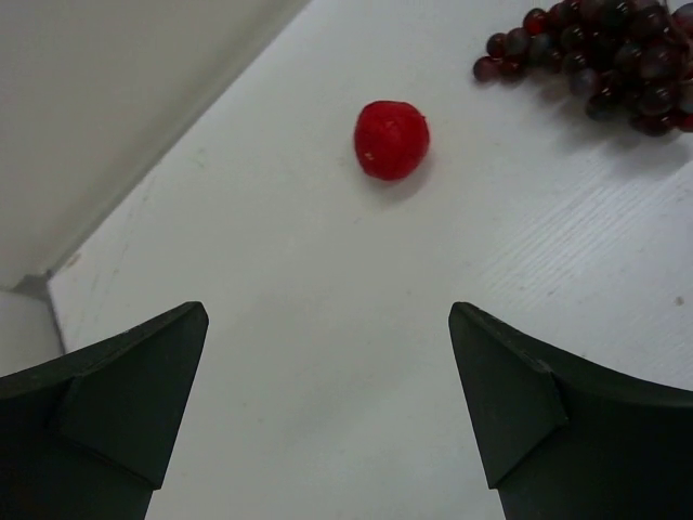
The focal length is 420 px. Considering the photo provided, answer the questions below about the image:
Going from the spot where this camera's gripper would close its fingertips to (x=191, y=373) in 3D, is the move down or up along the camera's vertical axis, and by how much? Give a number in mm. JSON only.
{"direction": "down", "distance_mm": 19}

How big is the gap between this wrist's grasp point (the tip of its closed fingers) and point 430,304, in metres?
0.221

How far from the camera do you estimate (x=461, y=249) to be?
0.353 metres

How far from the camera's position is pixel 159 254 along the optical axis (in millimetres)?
513

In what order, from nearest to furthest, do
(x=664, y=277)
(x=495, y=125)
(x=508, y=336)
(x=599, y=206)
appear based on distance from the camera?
(x=508, y=336) < (x=664, y=277) < (x=599, y=206) < (x=495, y=125)

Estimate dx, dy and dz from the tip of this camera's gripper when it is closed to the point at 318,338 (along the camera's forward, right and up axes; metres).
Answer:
(0.242, -0.013, -0.050)

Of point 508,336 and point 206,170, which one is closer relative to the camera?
point 508,336

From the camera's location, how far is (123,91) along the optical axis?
50.6 cm

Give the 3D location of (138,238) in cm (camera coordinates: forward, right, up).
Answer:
(53.7, -25.6, 3.5)

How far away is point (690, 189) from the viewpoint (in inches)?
11.59

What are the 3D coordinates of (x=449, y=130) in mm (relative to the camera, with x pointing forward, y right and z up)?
(384, 102, 124)

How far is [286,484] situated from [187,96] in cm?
48.0

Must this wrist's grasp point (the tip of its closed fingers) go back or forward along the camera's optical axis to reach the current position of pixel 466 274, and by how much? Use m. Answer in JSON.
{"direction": "forward", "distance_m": 0.198}

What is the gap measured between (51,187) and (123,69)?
18.8cm

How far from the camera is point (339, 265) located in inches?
15.75

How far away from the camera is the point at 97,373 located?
0.285 ft

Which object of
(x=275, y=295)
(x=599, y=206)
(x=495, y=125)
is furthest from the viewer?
(x=275, y=295)

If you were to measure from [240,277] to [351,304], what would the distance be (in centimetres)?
13.3

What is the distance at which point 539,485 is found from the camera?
0.276ft

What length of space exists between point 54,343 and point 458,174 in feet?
2.033

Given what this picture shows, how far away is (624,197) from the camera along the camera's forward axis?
31.1cm

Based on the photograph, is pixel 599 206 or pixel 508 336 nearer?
pixel 508 336

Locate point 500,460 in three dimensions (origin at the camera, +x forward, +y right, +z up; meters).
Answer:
(0.104, 0.040, -0.049)

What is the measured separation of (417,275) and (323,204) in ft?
0.408

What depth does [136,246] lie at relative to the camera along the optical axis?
535 millimetres

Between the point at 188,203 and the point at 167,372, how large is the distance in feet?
1.397

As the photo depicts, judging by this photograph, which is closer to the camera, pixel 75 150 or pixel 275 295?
pixel 275 295
